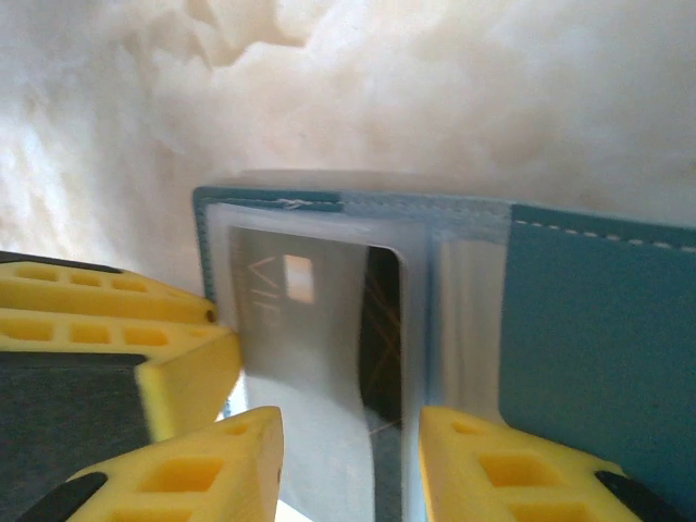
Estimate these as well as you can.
Prompt: How far is the surface at (9, 234) from me, looking through this camera, in centimeters? Format: JSON
Response: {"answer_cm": 26.3}

Prompt: How far is the surface at (283, 141) from me, looking through this camera, in centimeters? Format: JSON
Response: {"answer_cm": 11.0}

Prompt: How far is the surface at (595, 34) from me, looking through this camera, in centimeters? Format: JSON
Response: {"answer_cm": 6.6}

Prompt: How far is the surface at (401, 91) from me, looking through this camera, in centimeters? Format: JSON
Response: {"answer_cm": 8.8}

Prompt: How far is the surface at (648, 147) from me, looking through this camera, in centimeters? Format: JSON
Response: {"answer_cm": 6.6}

Prompt: How far is the surface at (67, 92) from me, looking through this camera, in centimeters? Format: JSON
Response: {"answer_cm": 17.2}

Prompt: How long would a straight line from the surface at (283, 141) to the surface at (648, 147) be, in centimeters? Format: JSON
Response: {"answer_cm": 7.9}

Prompt: Estimate the distance between the camera and the surface at (488, 236). Measure in centimeters. Format: JSON
Response: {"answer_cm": 8.1}

